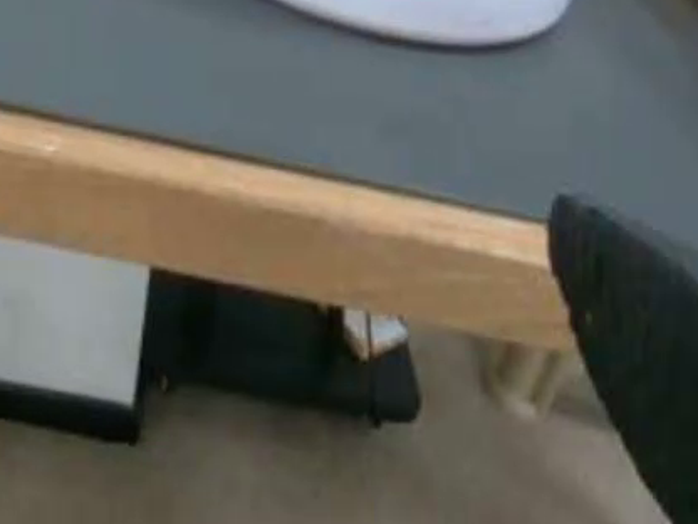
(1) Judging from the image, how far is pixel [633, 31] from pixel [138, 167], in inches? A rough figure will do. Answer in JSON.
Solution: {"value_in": 10}
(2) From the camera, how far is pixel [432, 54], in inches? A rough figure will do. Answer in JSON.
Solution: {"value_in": 13}
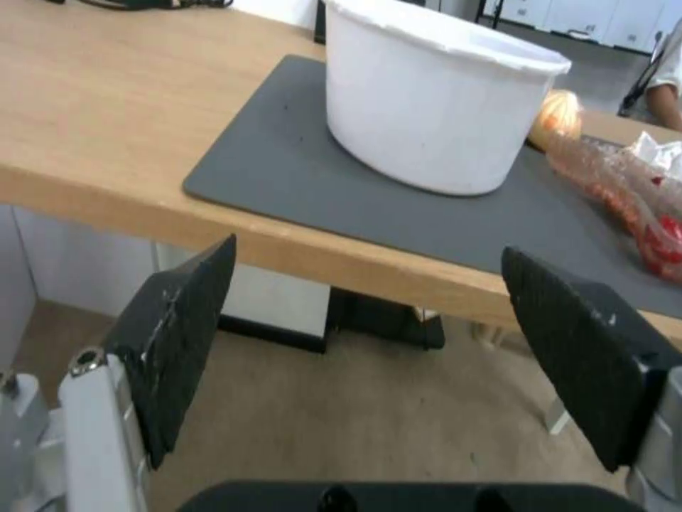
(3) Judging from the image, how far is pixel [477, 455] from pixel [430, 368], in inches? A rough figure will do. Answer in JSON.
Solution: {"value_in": 11}
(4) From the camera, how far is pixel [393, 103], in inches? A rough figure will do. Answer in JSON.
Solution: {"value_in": 11}
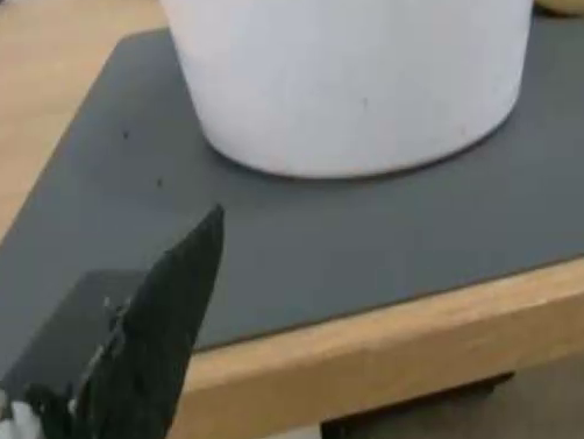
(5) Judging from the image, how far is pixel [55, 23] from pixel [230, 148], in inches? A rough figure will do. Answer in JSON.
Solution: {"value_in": 17}
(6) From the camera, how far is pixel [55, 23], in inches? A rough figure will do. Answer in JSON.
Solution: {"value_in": 26}
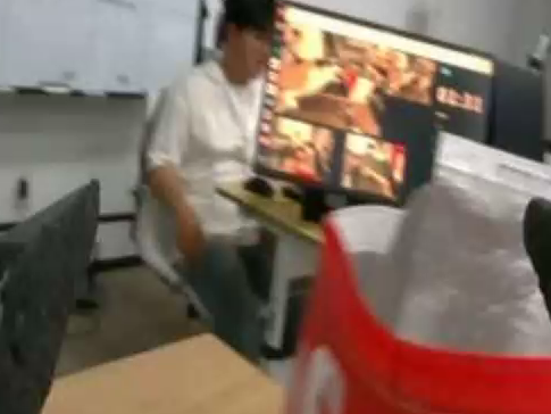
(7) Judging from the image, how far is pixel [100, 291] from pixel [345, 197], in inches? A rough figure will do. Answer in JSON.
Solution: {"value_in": 79}
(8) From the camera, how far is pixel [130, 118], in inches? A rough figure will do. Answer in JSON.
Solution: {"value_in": 126}
